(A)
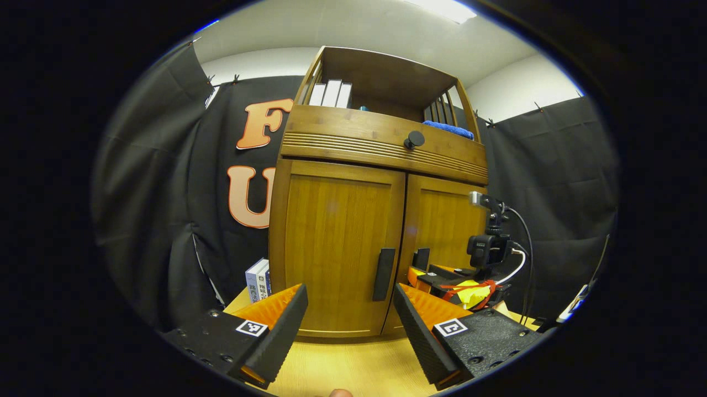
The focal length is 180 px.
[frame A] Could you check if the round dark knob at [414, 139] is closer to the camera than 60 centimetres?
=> yes
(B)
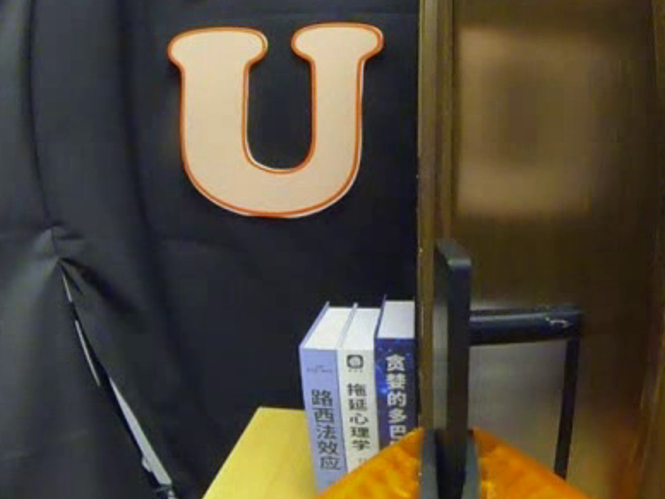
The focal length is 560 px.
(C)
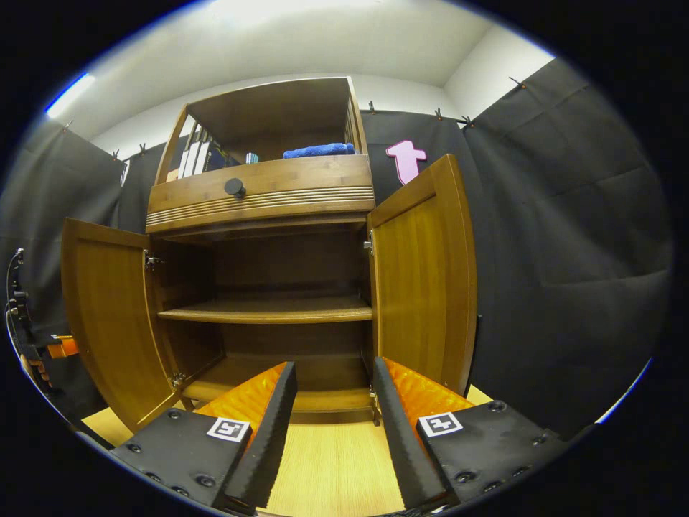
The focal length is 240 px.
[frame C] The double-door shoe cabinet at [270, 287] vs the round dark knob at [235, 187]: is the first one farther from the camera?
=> yes
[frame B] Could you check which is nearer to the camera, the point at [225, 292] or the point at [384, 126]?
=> the point at [384, 126]
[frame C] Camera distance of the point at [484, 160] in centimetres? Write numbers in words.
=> ninety-seven centimetres
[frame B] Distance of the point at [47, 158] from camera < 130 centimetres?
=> yes
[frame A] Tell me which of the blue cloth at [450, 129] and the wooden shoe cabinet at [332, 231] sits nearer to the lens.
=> the wooden shoe cabinet
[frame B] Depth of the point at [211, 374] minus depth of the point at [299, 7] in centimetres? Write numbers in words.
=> twenty-three centimetres
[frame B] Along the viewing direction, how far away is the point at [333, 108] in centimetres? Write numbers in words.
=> seventy-five centimetres
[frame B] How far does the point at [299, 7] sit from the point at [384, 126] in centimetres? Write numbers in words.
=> twenty-three centimetres
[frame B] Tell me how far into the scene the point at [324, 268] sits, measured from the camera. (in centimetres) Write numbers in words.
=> eighty-four centimetres
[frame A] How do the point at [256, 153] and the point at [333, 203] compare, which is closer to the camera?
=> the point at [333, 203]
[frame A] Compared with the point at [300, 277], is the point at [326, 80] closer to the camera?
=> no
